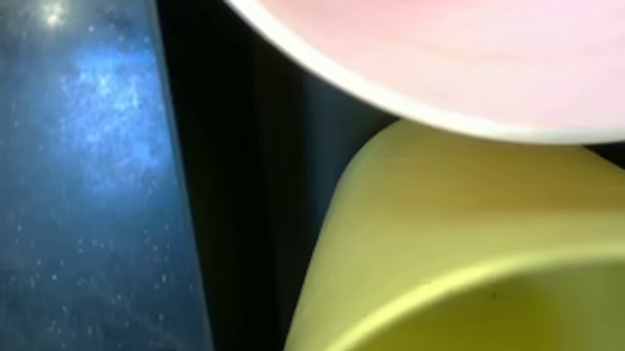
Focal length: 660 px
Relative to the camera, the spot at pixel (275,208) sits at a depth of 151 millimeters.
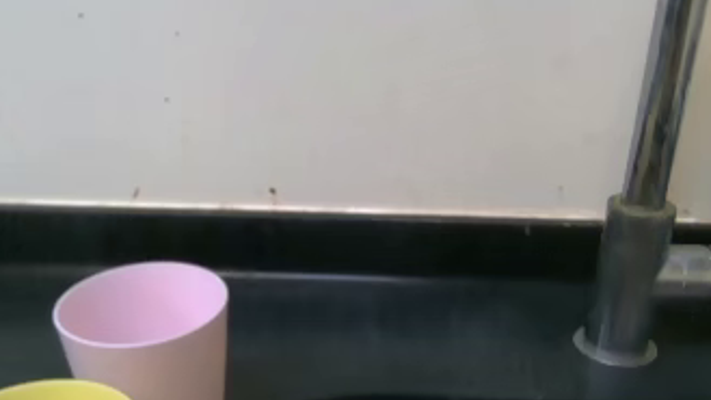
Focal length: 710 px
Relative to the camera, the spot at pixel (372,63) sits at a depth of 465 millimeters.
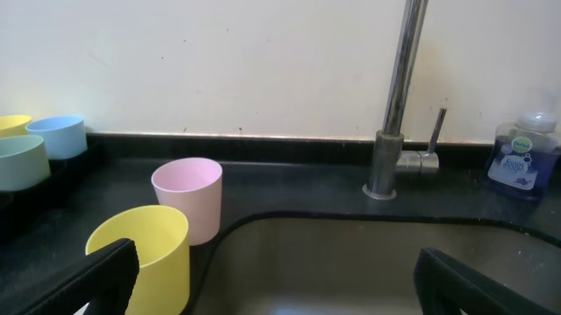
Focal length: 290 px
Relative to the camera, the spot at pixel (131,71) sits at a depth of 463 millimeters.
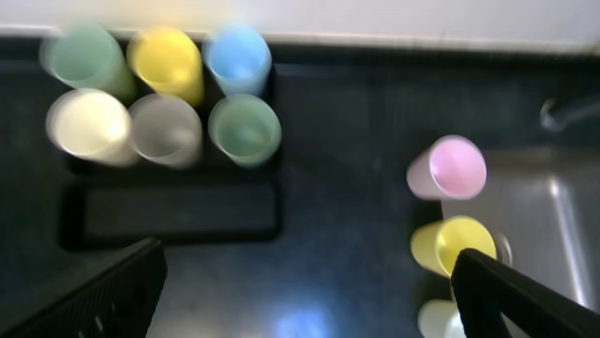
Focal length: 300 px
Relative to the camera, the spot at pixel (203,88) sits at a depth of 419 millimeters.
